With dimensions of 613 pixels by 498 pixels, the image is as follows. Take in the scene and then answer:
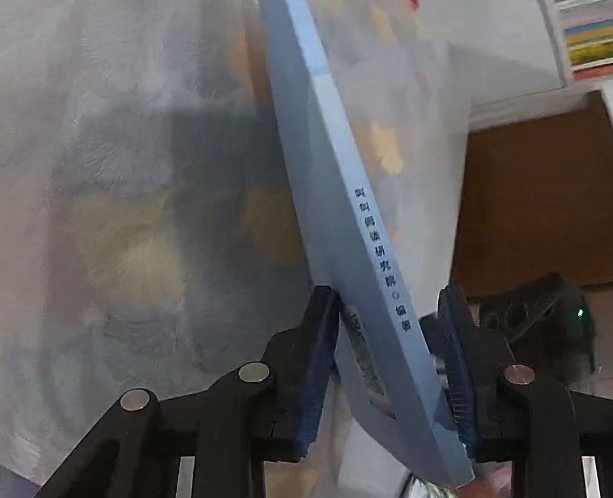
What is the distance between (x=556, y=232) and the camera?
17.37 inches

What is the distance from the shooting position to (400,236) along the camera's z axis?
0.332 metres

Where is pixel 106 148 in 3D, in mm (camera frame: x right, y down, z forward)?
(-79, -35, 138)

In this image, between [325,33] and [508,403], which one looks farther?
[325,33]

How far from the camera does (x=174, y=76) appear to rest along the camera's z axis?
16.4 cm

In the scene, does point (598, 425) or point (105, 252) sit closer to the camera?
point (598, 425)

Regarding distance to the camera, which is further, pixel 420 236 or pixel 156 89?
pixel 420 236

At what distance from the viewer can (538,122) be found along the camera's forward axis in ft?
1.878

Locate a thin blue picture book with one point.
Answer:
(325,148)

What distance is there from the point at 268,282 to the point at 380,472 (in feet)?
0.606

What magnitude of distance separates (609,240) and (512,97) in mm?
331

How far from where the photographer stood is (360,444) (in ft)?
0.841

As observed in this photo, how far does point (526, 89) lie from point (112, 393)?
69.8 cm

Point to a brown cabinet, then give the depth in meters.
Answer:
(542, 202), 0.482 meters

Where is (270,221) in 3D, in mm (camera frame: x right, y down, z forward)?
(-19, -14, 213)

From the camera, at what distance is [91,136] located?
0.437ft

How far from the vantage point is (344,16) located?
0.291m

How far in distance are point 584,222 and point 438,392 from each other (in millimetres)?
460

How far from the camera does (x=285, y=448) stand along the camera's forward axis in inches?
2.95

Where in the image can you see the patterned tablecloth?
(31,83)
